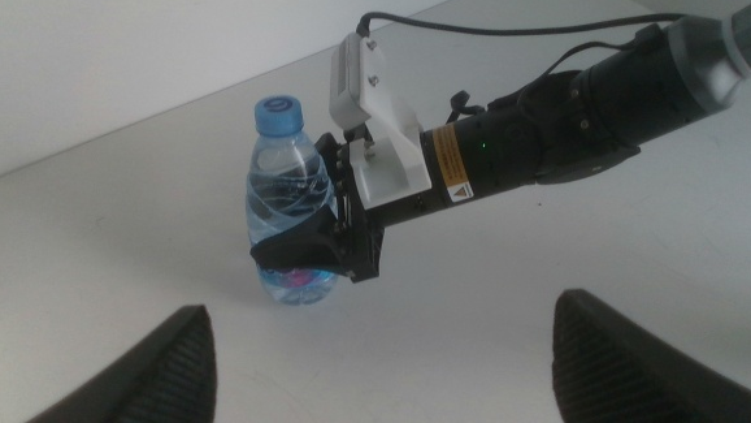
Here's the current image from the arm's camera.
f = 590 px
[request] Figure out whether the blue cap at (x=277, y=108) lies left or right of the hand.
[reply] left
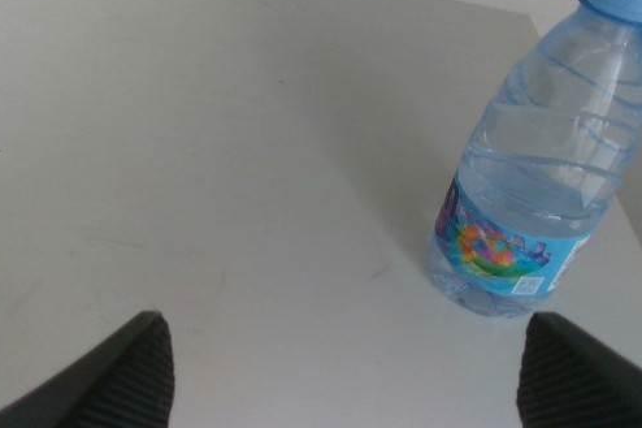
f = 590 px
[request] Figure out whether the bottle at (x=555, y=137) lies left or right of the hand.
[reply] right
